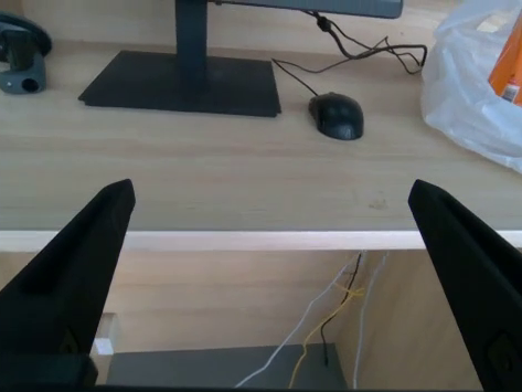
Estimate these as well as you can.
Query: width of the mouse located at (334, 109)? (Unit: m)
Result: 0.054 m
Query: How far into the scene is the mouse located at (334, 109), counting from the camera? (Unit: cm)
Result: 39.4 cm
